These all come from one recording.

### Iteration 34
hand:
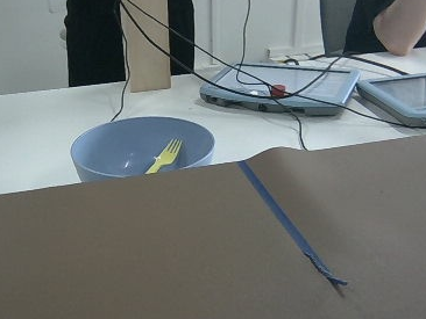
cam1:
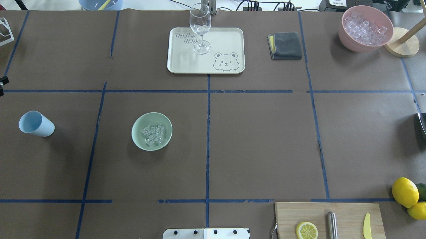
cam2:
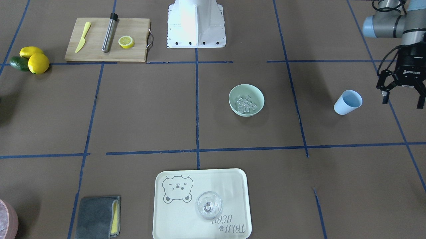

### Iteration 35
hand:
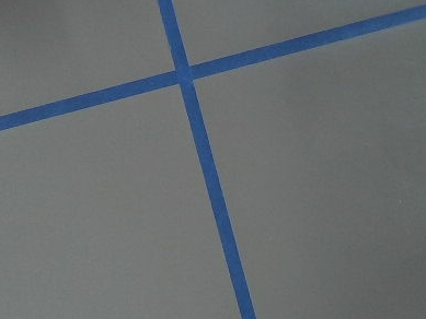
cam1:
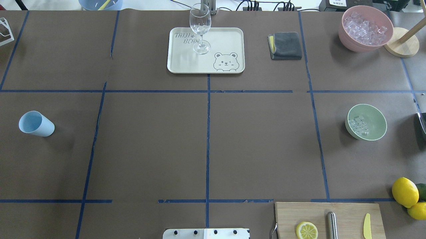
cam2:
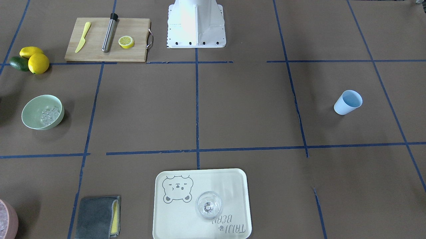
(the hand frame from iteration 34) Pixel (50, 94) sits 1202 millimeters from the camera.
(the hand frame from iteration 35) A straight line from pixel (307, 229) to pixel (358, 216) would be 38 millimeters long.
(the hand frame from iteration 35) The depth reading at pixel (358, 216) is 367 millimeters.
